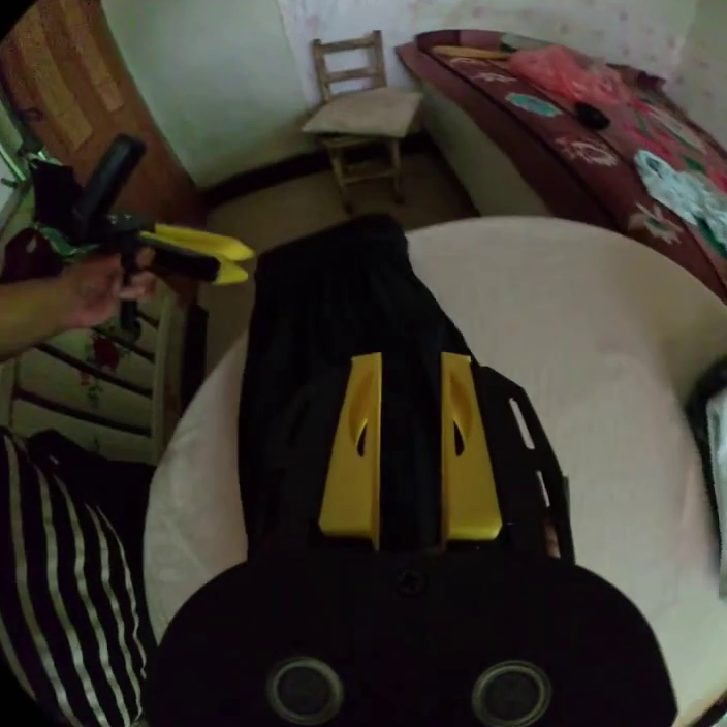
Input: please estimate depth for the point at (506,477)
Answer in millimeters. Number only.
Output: 66
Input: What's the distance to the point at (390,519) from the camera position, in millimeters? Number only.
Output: 215
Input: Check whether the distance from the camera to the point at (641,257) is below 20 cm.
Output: no
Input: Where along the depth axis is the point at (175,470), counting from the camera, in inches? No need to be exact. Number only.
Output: 11
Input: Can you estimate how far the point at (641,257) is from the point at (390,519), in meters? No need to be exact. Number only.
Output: 0.46
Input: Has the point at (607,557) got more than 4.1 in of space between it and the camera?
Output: yes
